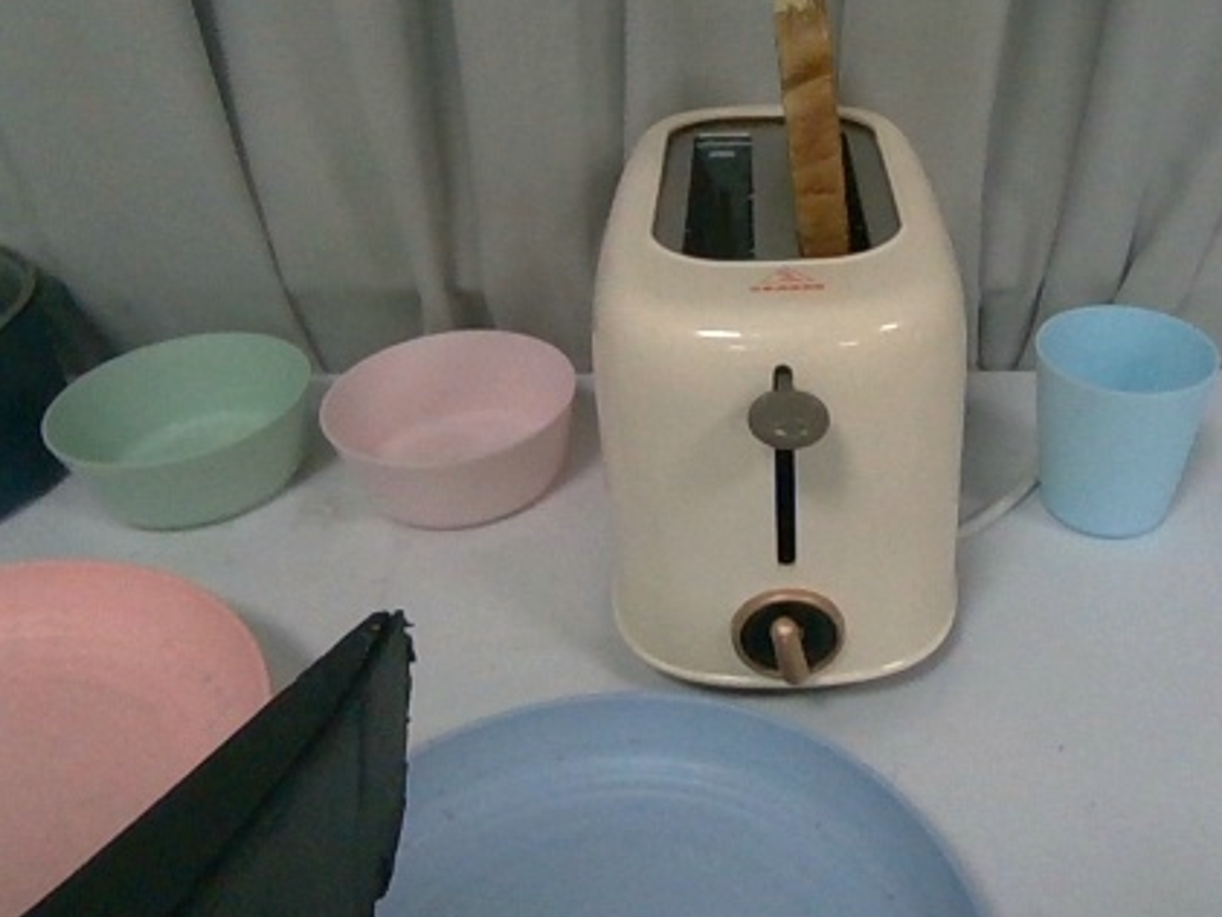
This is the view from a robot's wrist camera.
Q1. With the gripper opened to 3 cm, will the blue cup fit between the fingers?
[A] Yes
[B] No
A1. B

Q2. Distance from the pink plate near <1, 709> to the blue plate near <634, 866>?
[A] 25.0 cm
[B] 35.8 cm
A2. A

